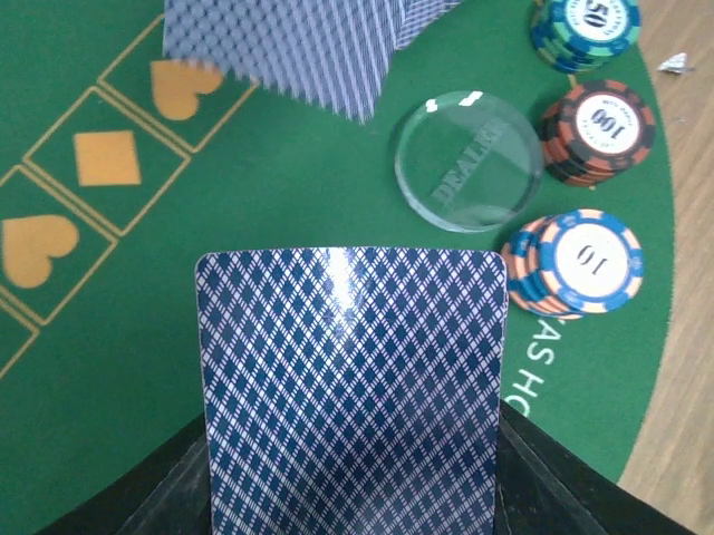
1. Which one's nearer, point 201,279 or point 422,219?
point 201,279
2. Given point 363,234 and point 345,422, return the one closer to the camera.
point 345,422
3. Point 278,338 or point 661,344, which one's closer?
point 278,338
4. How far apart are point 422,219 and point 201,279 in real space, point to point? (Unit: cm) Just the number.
12.5
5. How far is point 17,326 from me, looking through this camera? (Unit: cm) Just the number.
17.0
